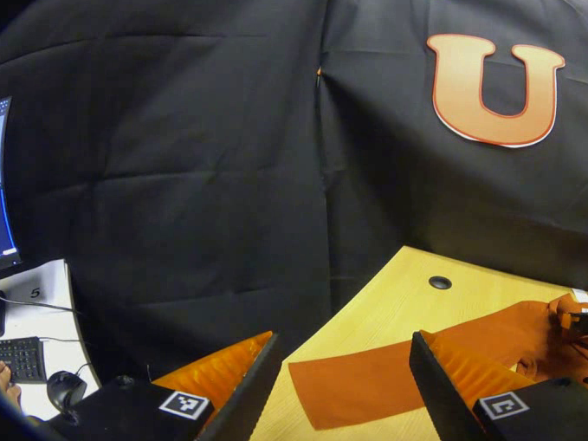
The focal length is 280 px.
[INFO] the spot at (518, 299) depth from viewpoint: 41.6 centimeters
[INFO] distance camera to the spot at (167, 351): 65.9 centimeters
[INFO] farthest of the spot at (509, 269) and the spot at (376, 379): The spot at (509, 269)
